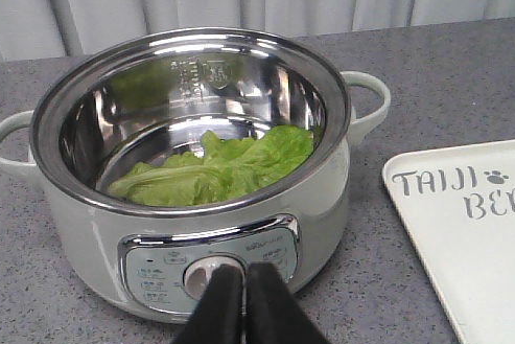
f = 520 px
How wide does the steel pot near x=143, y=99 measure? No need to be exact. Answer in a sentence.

That'd be about 249 millimeters.

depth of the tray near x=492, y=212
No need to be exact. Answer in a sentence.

It's roughly 464 millimeters from the lens.

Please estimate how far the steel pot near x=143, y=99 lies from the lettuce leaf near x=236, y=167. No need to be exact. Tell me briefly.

Roughly 121 millimeters in a straight line.

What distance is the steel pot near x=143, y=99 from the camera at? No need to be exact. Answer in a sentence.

The depth is 475 millimeters.

